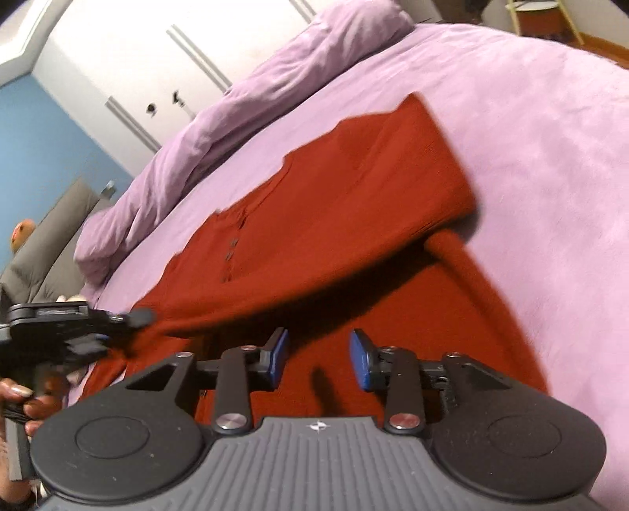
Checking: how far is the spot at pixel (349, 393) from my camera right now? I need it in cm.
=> ~14.6 centimeters.
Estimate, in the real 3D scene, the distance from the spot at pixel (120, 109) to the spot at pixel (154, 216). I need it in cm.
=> ~172.9 centimeters.
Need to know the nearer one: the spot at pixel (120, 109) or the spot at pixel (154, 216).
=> The spot at pixel (154, 216).
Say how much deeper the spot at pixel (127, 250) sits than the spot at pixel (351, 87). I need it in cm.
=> ~49.7 centimeters.
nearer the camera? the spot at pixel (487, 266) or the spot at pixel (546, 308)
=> The spot at pixel (546, 308).
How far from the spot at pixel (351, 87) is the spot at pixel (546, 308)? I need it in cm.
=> ~56.7 centimeters.
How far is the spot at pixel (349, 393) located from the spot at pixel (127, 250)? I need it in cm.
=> ~119.6 centimeters.
